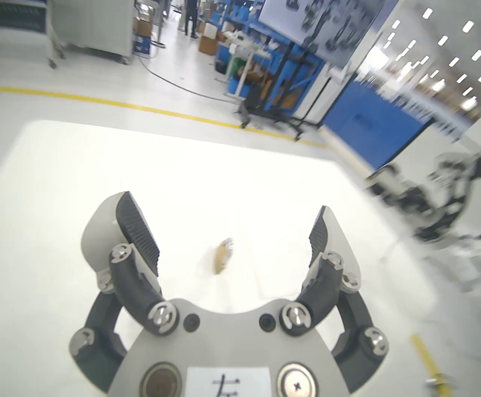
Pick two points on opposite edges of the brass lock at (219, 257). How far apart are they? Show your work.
True span ~ 6.3 cm
Edge pixels: (212, 271), (231, 238)
Span in the image = sqrt((231 - 212)**2 + (271 - 238)**2) = 38 px
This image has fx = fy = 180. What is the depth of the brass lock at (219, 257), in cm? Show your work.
Distance from the camera = focal length * true span / span in the image = 180 * 6.3 / 38 = 29.8 cm
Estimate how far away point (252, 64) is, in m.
2.888
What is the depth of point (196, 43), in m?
4.757
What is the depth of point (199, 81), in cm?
294.0
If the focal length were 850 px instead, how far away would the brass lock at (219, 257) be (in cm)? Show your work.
Distance from the camera = focal length * true span / span in the image = 850 * 6.3 / 38 = 140.9 cm
